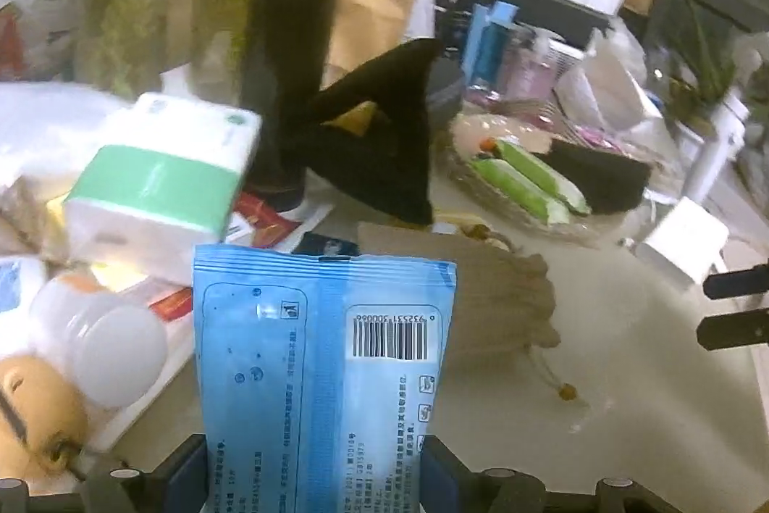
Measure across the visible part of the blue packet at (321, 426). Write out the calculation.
Actual size ≈ 5.6 cm
Edge pixels: (204, 425), (427, 428)
Apparent size = √((427 − 204)² + (428 − 425)²) = 223 px
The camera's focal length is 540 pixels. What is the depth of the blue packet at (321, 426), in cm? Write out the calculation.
Depth = focal length × actual size ÷ apparent size = 540 × 5.6 ÷ 223 = 13.6 cm
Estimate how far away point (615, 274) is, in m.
0.468
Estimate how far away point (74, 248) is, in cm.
29.5
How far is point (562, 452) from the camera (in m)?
0.308
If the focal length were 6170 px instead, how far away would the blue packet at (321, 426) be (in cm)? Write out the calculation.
Depth = focal length × actual size ÷ apparent size = 6170 × 5.6 ÷ 223 = 154.9 cm
